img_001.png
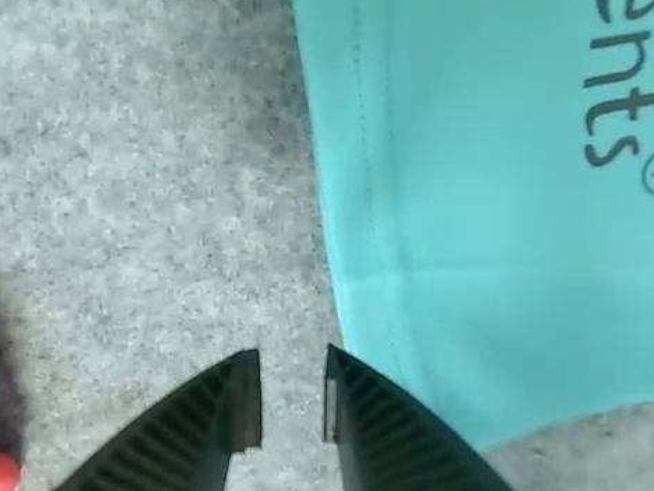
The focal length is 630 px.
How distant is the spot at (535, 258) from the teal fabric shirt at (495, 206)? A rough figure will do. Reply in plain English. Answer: Going straight from the teal fabric shirt at (495, 206) to the spot at (535, 258) covers 2 cm.
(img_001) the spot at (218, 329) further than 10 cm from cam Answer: yes
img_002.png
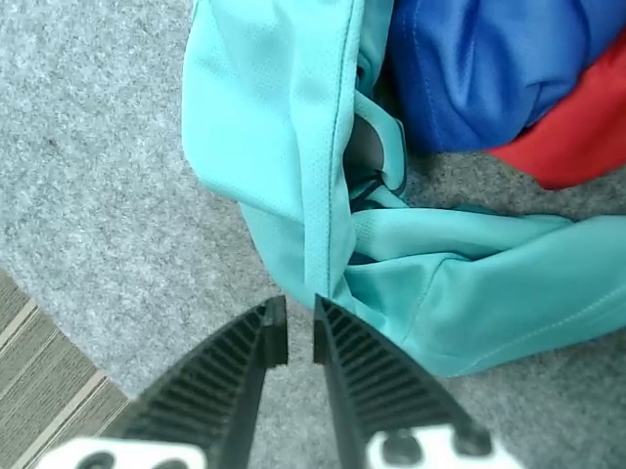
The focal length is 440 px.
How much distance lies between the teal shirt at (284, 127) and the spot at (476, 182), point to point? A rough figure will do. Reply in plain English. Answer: Between the teal shirt at (284, 127) and the spot at (476, 182), the distance is 10 cm.
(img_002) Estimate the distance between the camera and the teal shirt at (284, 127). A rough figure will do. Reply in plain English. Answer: From the look of it, the teal shirt at (284, 127) is 16 cm from the camera.
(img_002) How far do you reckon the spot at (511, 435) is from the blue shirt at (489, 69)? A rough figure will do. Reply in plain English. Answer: The actual distance between the spot at (511, 435) and the blue shirt at (489, 69) is close to 16 cm.
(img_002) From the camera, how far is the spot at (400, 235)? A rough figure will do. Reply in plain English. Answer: The spot at (400, 235) appears at a camera distance of 18 cm.
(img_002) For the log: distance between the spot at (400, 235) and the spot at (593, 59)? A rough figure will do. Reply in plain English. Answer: The real-world distance between the spot at (400, 235) and the spot at (593, 59) is approximately 9 cm.
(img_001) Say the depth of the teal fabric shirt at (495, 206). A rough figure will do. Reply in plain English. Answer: In camera coordinates, the teal fabric shirt at (495, 206) has a depth of 16 cm.
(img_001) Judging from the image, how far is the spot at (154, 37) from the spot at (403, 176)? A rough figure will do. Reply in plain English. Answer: The distance of the spot at (154, 37) from the spot at (403, 176) is about 6 cm.
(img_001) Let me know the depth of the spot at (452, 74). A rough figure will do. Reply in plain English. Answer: The camera sees the spot at (452, 74) at a depth of 14 cm.
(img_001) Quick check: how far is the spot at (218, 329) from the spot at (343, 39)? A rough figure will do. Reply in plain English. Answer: Measured point to point, the spot at (218, 329) and the spot at (343, 39) are 8 cm apart.
